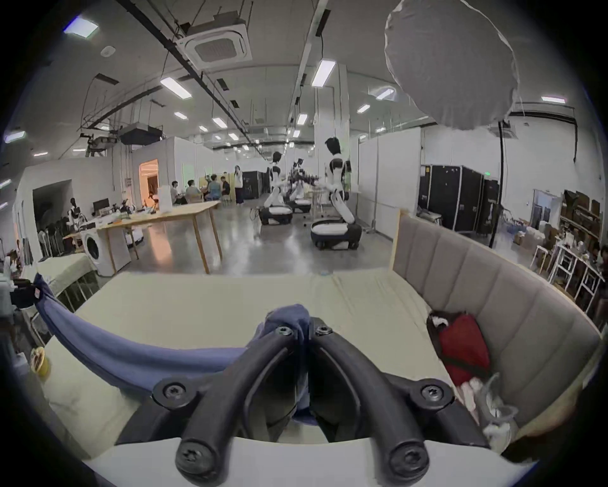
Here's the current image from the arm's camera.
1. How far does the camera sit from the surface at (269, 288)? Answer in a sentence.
From the viewpoint of this photo, the surface at (269, 288) is 0.881 m away.
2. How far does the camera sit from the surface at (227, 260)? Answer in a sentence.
From the viewpoint of this photo, the surface at (227, 260) is 2.321 m away.
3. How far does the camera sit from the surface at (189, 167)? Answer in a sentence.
From the viewpoint of this photo, the surface at (189, 167) is 6.004 m away.
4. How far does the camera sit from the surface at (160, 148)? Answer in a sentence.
From the viewpoint of this photo, the surface at (160, 148) is 4.776 m away.
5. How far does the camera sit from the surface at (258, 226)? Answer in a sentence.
From the viewpoint of this photo, the surface at (258, 226) is 3.818 m away.
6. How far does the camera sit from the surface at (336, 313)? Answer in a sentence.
From the viewpoint of this photo, the surface at (336, 313) is 0.699 m away.
